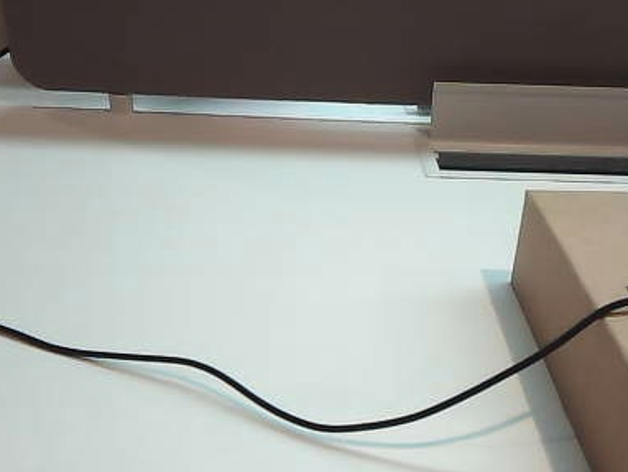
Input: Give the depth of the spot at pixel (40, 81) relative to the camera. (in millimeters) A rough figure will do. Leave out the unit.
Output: 774
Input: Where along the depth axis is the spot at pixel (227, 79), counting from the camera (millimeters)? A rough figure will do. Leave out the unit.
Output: 759
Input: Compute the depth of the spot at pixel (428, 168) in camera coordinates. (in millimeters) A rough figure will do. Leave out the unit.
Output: 669
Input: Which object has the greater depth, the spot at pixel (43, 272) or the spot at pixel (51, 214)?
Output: spot at pixel (51, 214)
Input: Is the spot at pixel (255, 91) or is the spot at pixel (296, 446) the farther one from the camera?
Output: spot at pixel (255, 91)
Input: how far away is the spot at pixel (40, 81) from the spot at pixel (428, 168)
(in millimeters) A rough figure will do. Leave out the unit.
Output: 402
